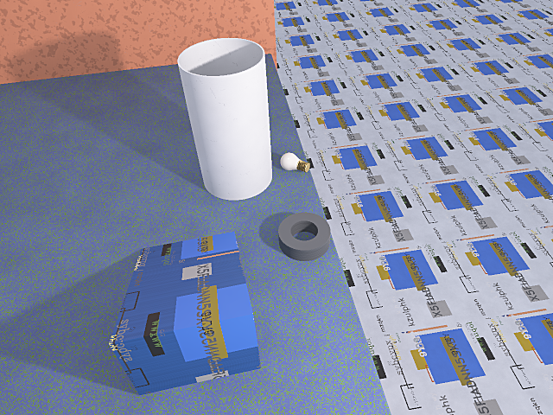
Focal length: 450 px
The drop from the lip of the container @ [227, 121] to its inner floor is 17.5 centimetres.
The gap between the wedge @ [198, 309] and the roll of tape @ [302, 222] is 4.9 centimetres.
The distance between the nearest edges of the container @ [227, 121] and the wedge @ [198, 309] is 5.7 centimetres.
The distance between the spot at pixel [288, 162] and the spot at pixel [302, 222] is 11.4 centimetres.
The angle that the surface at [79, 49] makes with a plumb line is 0 degrees.
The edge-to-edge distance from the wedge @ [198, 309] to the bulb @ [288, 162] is 12.7 centimetres.
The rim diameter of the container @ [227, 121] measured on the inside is 9.5 centimetres.
